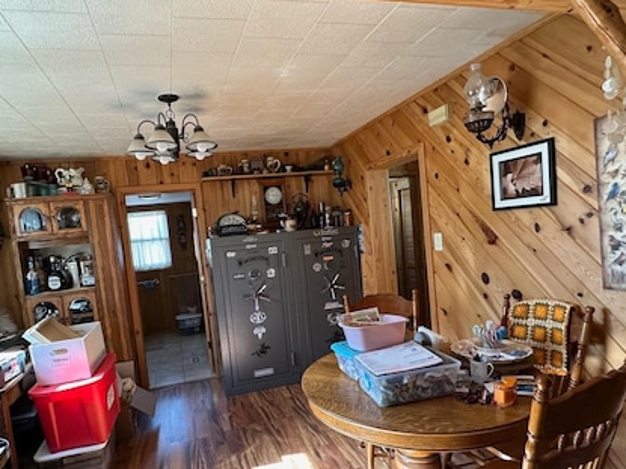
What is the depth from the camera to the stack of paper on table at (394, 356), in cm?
158.4
